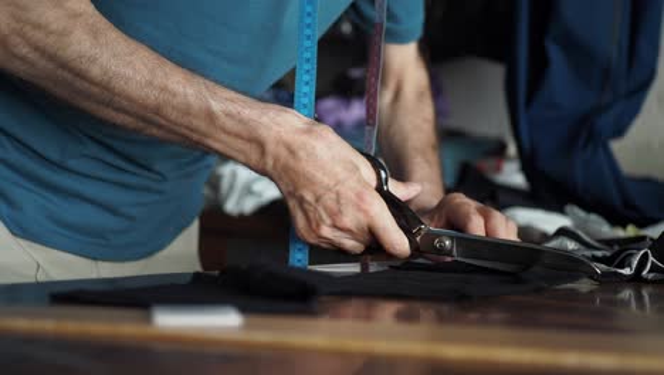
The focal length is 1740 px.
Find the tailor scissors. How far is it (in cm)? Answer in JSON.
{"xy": [474, 245], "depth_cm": 162.1}
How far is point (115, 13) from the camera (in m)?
1.849
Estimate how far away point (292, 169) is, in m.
1.653
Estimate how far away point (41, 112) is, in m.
1.880
